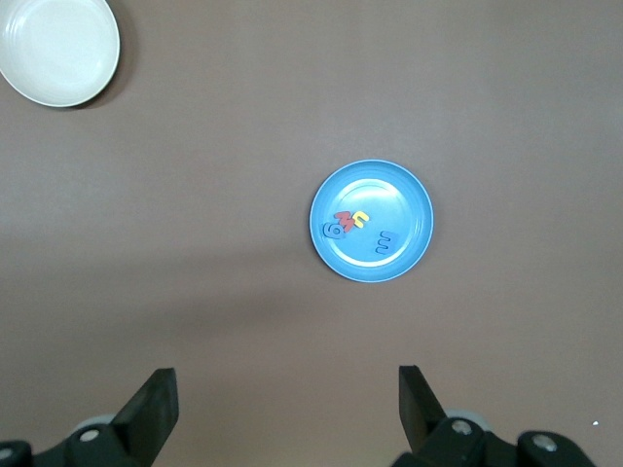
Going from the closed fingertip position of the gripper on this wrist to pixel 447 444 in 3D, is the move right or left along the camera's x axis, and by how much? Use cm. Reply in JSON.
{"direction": "right", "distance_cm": 4.6}

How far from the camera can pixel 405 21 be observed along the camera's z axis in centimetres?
58.8

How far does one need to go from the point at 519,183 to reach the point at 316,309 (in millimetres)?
395

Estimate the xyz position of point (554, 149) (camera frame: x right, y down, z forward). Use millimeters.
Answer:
(392, -140, 608)

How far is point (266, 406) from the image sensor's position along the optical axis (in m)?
0.660

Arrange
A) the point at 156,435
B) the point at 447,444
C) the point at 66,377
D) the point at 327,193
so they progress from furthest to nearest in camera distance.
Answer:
the point at 66,377 > the point at 327,193 > the point at 156,435 > the point at 447,444

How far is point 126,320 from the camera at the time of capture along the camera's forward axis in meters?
0.645

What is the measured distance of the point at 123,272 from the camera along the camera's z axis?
2.086 feet

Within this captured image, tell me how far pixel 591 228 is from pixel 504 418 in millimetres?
361

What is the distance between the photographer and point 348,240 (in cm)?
62.1

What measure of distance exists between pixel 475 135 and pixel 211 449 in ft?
2.319

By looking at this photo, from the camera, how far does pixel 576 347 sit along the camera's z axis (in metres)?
0.644

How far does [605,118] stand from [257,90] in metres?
0.563

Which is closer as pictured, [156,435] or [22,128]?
[156,435]

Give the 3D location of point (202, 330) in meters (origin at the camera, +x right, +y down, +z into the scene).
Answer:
(-0.190, 0.164, 0.645)

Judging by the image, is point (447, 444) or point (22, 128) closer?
point (447, 444)

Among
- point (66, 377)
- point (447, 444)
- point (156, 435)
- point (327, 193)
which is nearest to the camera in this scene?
point (447, 444)

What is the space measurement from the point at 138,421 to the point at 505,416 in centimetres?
72.0

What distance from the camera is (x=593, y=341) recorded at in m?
0.643

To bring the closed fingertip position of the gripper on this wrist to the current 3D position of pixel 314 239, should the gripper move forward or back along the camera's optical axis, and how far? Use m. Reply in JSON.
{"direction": "forward", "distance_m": 0.440}

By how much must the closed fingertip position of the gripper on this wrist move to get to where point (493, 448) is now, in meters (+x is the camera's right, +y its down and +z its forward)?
(0.059, -0.002, -0.063)

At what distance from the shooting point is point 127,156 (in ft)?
2.015

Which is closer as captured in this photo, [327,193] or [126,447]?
[126,447]

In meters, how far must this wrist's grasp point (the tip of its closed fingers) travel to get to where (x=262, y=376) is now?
0.530

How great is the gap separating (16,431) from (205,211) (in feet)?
1.730

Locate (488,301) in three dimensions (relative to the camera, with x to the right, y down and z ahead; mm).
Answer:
(296, 112, 636)

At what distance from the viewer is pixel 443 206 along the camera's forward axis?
61.9 centimetres
